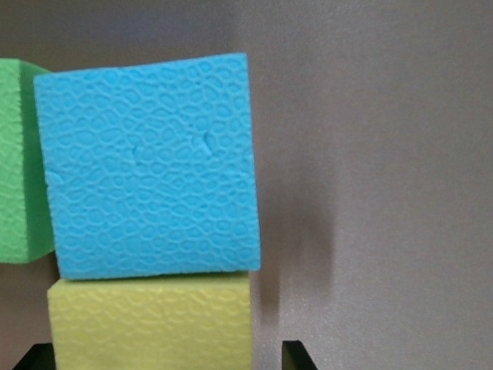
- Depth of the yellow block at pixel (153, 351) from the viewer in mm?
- 109 mm
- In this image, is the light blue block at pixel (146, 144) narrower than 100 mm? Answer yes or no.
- yes
